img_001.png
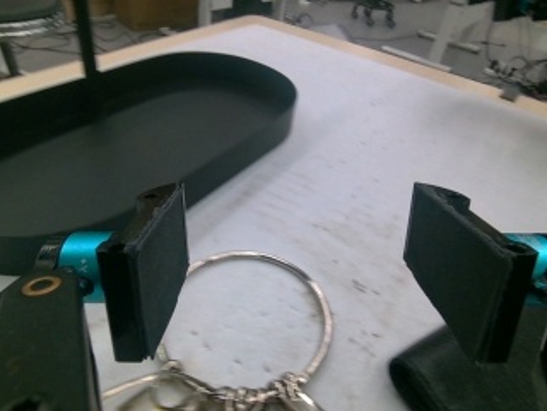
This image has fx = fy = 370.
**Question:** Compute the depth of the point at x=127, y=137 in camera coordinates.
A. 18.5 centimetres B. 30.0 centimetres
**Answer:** B

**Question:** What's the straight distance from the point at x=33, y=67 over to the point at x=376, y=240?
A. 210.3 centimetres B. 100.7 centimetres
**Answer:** A

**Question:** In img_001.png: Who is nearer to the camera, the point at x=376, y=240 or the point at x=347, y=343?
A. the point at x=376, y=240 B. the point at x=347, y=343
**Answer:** B

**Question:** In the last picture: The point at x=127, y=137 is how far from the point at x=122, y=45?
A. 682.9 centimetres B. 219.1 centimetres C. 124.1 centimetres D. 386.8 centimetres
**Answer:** B

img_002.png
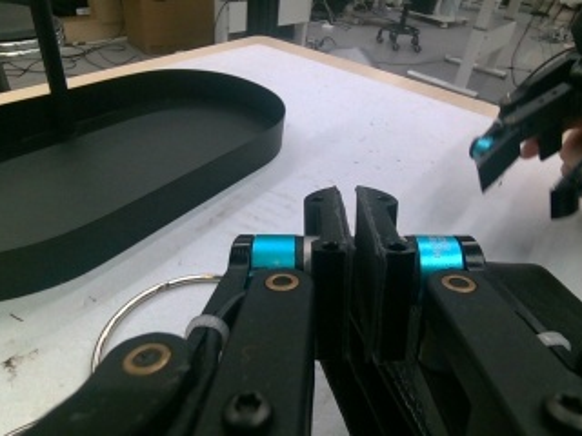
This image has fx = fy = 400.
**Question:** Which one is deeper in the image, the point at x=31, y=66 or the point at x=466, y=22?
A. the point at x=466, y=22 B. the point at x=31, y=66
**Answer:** A

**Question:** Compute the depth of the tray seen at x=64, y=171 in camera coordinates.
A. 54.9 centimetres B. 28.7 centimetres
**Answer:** B

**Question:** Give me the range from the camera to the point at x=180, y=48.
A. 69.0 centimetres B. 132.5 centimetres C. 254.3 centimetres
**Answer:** C

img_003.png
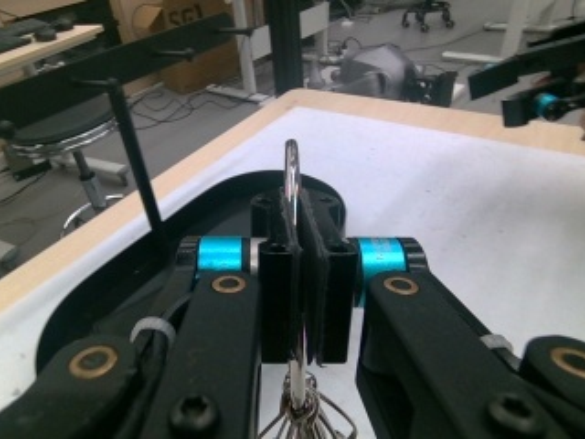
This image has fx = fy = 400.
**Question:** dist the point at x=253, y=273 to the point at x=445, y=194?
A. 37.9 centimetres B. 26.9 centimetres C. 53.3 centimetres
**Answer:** A

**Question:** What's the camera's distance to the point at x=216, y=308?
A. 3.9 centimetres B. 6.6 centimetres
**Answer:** B

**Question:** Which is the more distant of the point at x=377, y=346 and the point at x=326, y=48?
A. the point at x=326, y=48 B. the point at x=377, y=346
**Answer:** A

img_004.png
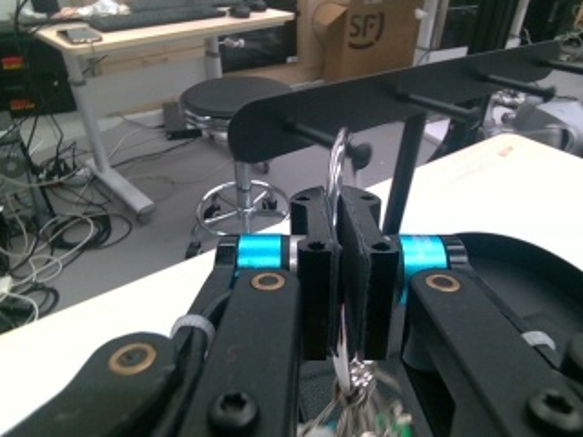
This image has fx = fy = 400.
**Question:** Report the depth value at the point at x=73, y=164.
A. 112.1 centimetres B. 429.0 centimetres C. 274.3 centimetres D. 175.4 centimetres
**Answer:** D

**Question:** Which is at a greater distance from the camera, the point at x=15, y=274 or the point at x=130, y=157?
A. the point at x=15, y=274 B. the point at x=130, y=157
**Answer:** B

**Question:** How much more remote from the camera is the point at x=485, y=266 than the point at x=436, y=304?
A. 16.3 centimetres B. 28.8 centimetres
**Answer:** B

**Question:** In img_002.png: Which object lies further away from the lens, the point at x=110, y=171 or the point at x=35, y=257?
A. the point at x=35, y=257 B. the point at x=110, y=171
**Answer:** B

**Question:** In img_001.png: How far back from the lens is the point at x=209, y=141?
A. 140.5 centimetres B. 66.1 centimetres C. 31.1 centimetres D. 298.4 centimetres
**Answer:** C

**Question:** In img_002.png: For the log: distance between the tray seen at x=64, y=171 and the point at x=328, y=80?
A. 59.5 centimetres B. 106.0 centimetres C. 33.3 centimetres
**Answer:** C

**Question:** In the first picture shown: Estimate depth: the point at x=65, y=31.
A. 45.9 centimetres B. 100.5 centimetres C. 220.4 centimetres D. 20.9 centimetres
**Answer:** C

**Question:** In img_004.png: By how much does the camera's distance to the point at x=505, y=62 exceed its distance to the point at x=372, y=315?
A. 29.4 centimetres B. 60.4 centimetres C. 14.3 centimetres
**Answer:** C

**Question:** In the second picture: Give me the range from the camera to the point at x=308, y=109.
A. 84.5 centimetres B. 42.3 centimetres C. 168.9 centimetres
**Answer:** B

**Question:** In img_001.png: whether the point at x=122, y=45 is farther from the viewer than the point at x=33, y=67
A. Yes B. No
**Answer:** A

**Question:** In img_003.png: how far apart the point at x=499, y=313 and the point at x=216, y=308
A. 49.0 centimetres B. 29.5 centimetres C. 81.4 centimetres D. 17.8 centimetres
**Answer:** B

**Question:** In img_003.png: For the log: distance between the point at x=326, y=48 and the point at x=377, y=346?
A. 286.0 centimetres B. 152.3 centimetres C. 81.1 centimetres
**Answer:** A

